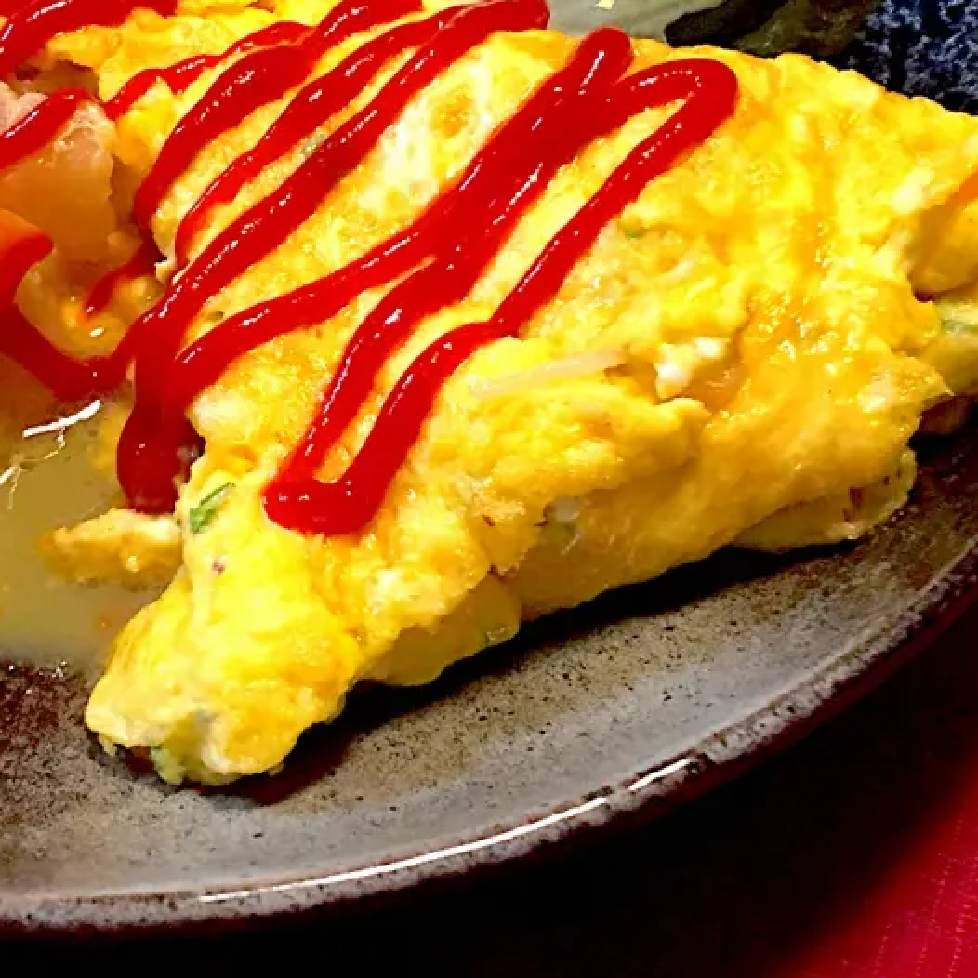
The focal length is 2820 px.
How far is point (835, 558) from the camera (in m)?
0.359
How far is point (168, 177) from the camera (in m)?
0.398
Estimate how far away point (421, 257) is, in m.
0.379
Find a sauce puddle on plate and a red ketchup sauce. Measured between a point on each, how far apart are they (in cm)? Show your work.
Sauce puddle on plate: at (19, 568), depth: about 38.4 cm
Red ketchup sauce: at (303, 118), depth: about 39.7 cm
Gap across the image: about 7.3 cm
Depth gap = 39.7 - 38.4 = 1.3 cm
Total distance = sqrt(gap across the image^2 + depth gap^2) = sqrt(7.3^2 + 1.3^2) = 7.4 cm
